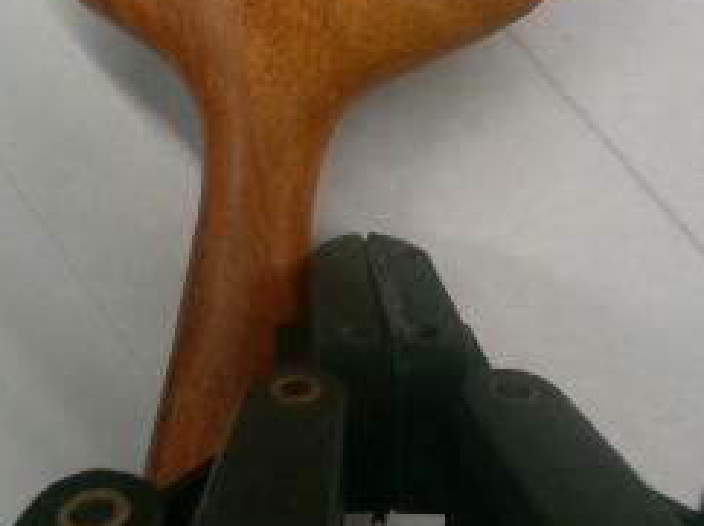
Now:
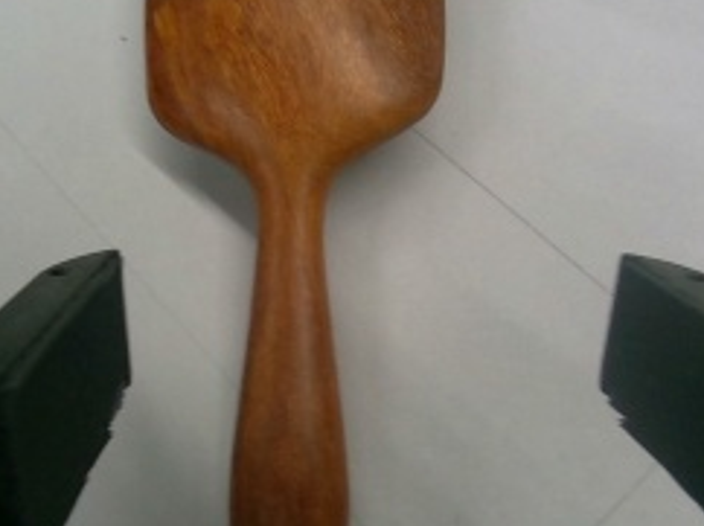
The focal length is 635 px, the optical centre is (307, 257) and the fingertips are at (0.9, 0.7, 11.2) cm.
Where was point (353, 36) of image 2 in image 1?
out of view
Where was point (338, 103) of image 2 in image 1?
out of view
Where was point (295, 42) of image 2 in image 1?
out of view
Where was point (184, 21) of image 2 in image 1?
out of view
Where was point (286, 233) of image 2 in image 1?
[245, 205]
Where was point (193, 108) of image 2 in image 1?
out of view
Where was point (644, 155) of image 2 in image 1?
out of view
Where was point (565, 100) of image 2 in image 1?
out of view
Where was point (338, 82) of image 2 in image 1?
out of view
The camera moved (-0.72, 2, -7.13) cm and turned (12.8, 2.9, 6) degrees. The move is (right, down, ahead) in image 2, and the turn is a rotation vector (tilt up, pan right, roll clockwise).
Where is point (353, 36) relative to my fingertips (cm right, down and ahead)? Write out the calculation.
In image 1: out of view, so can't triangulate
Estimated depth ≈ 16.2 cm
Right of the camera = (x − centre x) × depth / focal length = (353 − 307) × 16.2 / 635 = 1.2 cm
Down from the camera = (y − centre y) × depth / focal length = (36 − 257) × 16.2 / 635 = -5.6 cm
Offset = (right, down, depth) − fingertips = (1.2, -5.6, 16.2) − (0.9, 0.7, 11.2) = (0.3, -6.3, 5.0) cm
Would closing now pinch that exact spot? no
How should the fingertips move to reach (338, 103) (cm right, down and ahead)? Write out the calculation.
In image 1: out of view, so can't triangulate
Estimated depth ≈ 16.1 cm
Right of the camera = (x − centre x) × depth / focal length = (338 − 307) × 16.1 / 635 = 0.8 cm
Down from the camera = (y − centre y) × depth / focal length = (103 − 257) × 16.1 / 635 = -3.9 cm
Offset = (right, down, depth) − fingertips = (0.8, -3.9, 16.1) − (0.9, 0.7, 11.2) = (-0.1, -4.6, 4.9) cm
Would closing now pinch that exact spot? no
